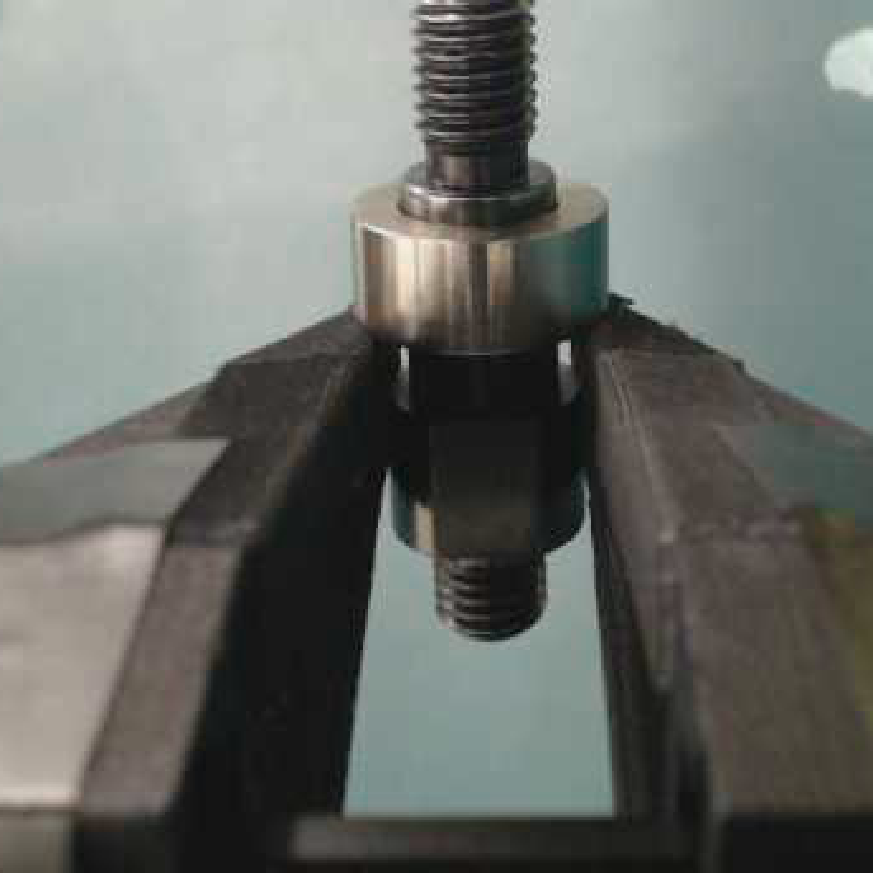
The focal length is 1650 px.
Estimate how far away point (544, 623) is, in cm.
23.5
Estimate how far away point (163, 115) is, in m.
0.310
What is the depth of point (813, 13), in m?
0.299
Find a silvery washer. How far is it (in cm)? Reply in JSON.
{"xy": [480, 260], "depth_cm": 14.5}
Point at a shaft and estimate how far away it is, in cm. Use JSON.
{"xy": [475, 87], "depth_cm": 14.5}
